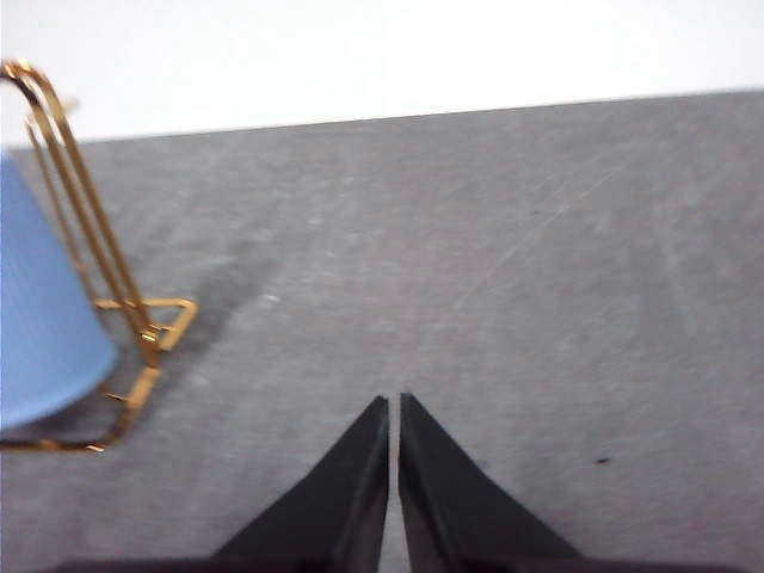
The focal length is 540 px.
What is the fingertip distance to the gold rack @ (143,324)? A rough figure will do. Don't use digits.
Twenty-four centimetres.
